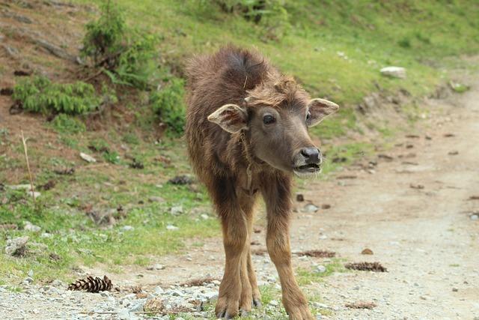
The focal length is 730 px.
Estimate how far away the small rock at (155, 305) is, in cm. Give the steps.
Endpoints: (143, 305), (164, 305)
True size: about 20.6 cm
Size in pixels = 164 - 143 = 21 px
Depth = focal length * true size / size in pixels = 730 * 20.6 / 21 = 716.1 cm
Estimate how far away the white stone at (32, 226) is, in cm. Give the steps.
Endpoints: (23, 225), (40, 229)
True size: about 27.8 cm
Size in pixels = sqrt((40 - 23)^2 + (229 - 225)^2) = 17 px
Depth = focal length * true size / size in pixels = 730 * 27.8 / 17 = 1193.8 cm
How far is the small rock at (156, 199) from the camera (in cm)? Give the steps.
Endpoints: (147, 199), (163, 199)
True size: about 30.3 cm
Size in pixels = 163 - 147 = 16 px
Depth = focal length * true size / size in pixels = 730 * 30.3 / 16 = 1382.4 cm
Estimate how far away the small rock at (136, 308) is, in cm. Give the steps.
Endpoints: (130, 309), (143, 307)
True size: about 13.5 cm
Size in pixels = sqrt((143 - 130)^2 + (309 - 307)^2) = 13 px
Depth = focal length * true size / size in pixels = 730 * 13.5 / 13 = 758.1 cm
